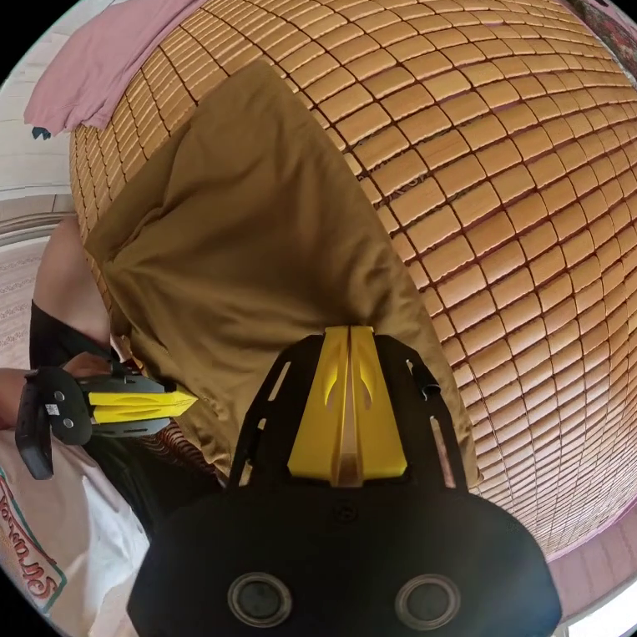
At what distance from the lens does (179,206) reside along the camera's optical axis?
165mm

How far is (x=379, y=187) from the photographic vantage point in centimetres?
13.9

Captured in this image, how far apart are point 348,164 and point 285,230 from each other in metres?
0.062

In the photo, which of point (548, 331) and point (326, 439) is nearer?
point (326, 439)

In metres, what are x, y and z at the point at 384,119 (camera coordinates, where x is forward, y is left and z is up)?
(0.123, -0.041, 0.137)

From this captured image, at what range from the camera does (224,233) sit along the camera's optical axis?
0.166 meters

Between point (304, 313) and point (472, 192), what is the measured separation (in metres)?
0.147

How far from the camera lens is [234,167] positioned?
15.0 centimetres

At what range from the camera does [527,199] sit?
0.112 m

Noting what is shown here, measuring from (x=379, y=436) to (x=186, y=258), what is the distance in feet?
0.632

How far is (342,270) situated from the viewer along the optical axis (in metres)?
0.156

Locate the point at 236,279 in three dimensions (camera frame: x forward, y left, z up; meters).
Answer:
(0.175, 0.063, 0.030)

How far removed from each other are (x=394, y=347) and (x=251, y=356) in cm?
13.1

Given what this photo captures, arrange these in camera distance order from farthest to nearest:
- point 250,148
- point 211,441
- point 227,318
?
point 211,441 > point 227,318 > point 250,148

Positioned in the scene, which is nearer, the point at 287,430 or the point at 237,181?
the point at 287,430

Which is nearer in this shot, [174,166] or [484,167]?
[484,167]

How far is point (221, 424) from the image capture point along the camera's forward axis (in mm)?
234

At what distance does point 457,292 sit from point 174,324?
24.2 cm

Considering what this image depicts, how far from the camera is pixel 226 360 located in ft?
0.656

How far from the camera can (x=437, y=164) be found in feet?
0.408

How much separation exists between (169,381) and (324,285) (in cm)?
20.6

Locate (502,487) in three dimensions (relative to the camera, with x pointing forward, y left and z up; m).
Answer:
(0.176, -0.211, -0.199)

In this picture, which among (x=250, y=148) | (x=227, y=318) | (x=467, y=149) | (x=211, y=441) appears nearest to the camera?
(x=467, y=149)
